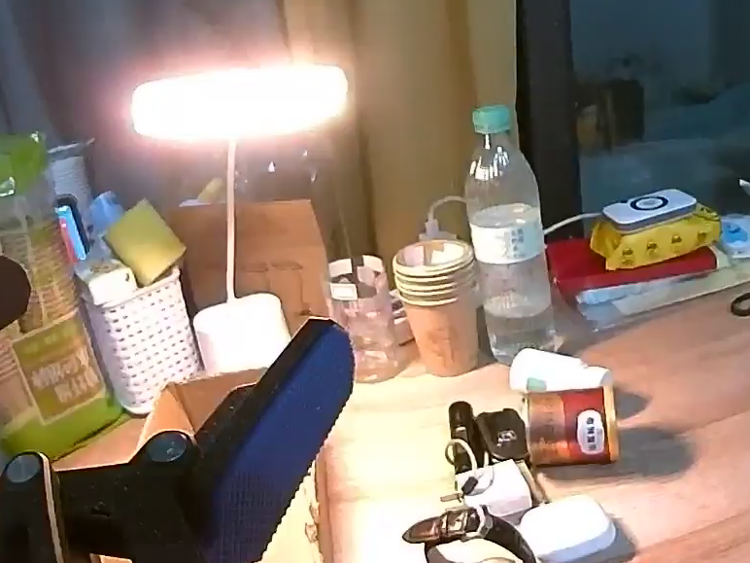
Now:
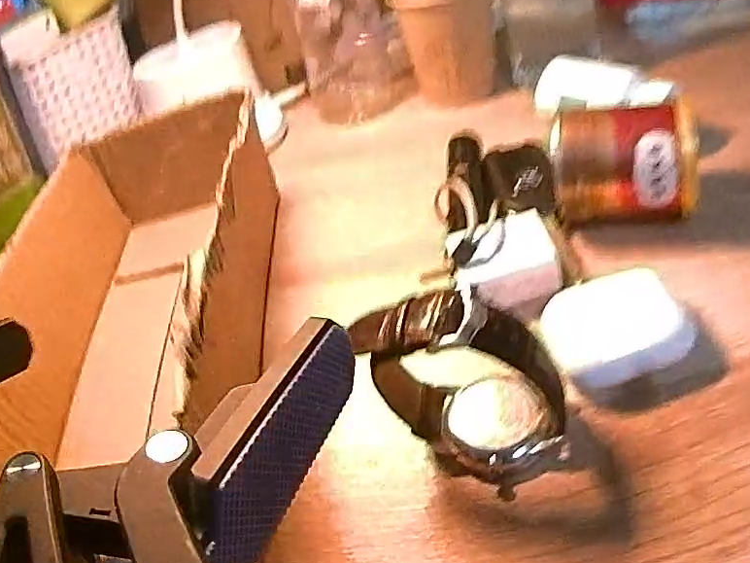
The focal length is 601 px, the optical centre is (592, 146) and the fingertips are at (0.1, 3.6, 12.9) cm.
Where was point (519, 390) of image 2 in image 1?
out of view
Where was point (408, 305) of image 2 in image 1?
[447, 517]
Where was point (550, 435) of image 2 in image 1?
out of view
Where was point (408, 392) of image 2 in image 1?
out of view
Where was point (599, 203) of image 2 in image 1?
[555, 453]
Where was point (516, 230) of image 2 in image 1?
[501, 473]
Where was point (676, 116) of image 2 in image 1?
[604, 398]
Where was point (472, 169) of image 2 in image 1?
[468, 427]
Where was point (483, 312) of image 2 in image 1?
[490, 520]
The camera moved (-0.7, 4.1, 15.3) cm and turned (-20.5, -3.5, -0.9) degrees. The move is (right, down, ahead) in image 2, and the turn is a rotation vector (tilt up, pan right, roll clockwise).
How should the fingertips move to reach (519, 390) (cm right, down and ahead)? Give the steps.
Same point in image 1: out of view, so can't triangulate
Estimated depth ≈ 20.7 cm
Right of the camera ≈ -2.7 cm
Down from the camera ≈ 9.0 cm
Offset = (right, down, depth) - fingertips = (-2.7, 9.0, 20.7) - (0.1, 3.6, 12.9) = (-2.8, 5.4, 7.8) cm
Between the fingers? no
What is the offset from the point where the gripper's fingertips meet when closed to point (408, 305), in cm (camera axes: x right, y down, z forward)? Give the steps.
Same point in image 1: (447, 517)
Lens distortion: too large to triangulate
Estimated depth ≈ 16.6 cm
Right of the camera ≈ -5.4 cm
Down from the camera ≈ 4.7 cm
Offset = (right, down, depth) - fingertips = (-5.4, 4.7, 16.6) - (0.1, 3.6, 12.9) = (-5.5, 1.1, 3.7) cm
Between the fingers? no
